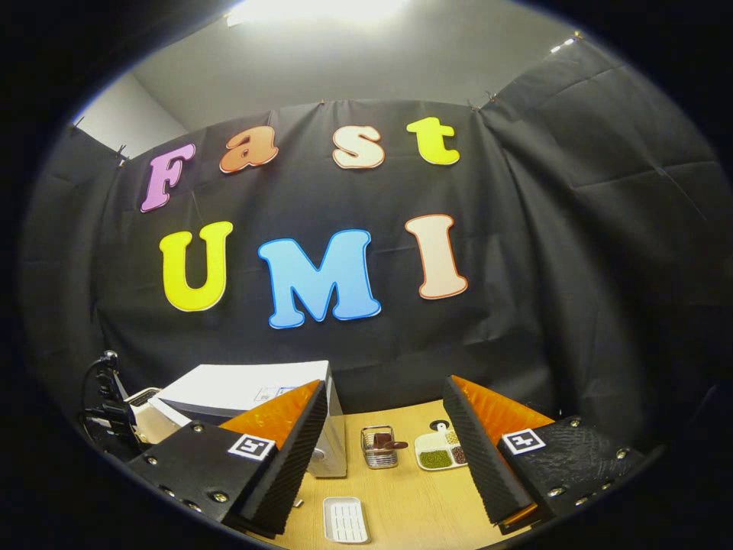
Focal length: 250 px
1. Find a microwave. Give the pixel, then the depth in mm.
(248, 393), 410 millimetres
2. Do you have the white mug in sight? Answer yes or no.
No
